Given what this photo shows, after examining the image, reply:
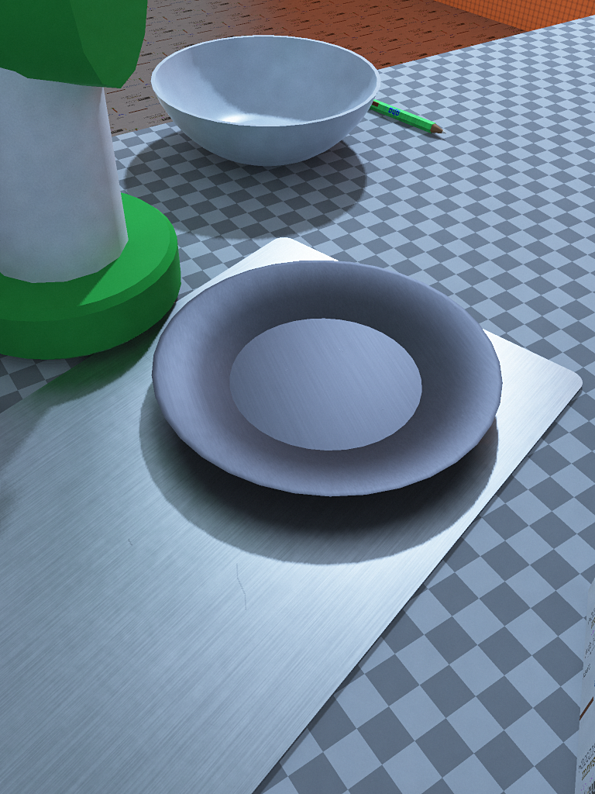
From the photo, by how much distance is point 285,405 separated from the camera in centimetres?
39.7

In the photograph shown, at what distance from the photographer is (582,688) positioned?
0.294 meters

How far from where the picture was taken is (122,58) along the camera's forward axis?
361 millimetres

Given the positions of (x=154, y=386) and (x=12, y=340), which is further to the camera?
(x=12, y=340)

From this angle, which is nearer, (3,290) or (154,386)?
(154,386)

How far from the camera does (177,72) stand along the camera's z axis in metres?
0.622

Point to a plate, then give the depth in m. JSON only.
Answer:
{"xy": [327, 378], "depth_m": 0.413}

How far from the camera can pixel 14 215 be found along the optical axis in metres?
0.390

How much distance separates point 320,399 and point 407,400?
0.153 ft

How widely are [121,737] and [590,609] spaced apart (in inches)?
7.70

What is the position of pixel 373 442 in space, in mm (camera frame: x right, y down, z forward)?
(38, 23, 380)

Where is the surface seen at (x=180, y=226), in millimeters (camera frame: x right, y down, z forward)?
(-84, -122, 534)

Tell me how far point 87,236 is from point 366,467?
19.9 cm

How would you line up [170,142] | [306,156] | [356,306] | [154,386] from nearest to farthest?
1. [154,386]
2. [356,306]
3. [306,156]
4. [170,142]

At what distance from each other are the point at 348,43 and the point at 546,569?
315.9 centimetres

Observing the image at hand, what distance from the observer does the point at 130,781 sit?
0.875 feet

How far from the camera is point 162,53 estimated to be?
298.5 centimetres

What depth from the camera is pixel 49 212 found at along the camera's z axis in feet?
1.281
